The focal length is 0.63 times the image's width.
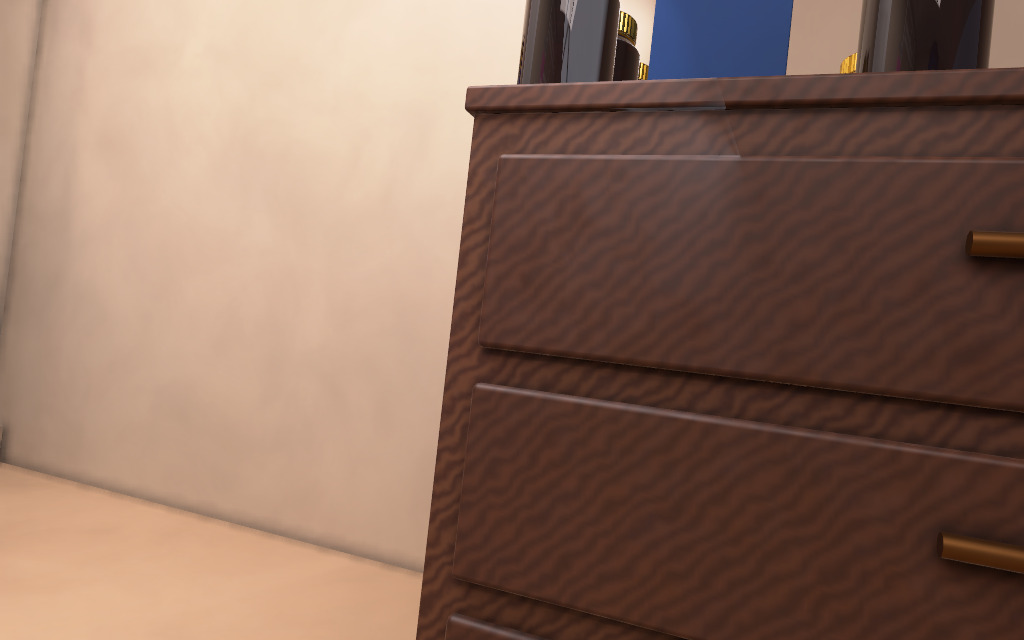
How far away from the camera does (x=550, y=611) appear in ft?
2.279

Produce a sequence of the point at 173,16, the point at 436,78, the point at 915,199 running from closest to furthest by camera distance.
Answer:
the point at 915,199 < the point at 436,78 < the point at 173,16

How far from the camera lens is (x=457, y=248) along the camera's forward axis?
158.5 centimetres

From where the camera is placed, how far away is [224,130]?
1.864 metres

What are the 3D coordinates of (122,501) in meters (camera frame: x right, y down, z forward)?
(-1.111, 0.518, 1.855)

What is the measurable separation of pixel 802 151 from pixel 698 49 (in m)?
0.232

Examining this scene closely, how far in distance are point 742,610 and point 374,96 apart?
4.896 ft

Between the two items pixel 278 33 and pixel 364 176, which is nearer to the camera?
pixel 364 176

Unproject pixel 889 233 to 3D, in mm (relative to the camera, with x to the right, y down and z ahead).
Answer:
(343, -79, 591)

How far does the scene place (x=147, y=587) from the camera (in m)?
1.331

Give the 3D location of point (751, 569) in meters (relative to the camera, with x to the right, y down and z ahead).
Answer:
(0.227, 0.236, 0.615)

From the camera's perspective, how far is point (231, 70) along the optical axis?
1.867 m

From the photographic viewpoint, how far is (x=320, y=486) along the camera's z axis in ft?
5.521

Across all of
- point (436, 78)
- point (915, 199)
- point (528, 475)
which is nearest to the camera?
point (915, 199)

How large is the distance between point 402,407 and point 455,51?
0.895m

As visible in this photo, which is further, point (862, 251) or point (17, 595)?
point (17, 595)

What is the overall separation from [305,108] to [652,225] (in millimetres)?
1393

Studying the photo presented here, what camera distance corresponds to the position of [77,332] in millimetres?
2025

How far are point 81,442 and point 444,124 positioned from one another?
148.6 centimetres

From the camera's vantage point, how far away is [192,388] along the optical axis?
185.1 cm

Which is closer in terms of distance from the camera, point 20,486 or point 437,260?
point 437,260

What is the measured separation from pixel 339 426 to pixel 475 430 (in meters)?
1.045

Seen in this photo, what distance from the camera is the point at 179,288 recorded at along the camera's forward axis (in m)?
1.889
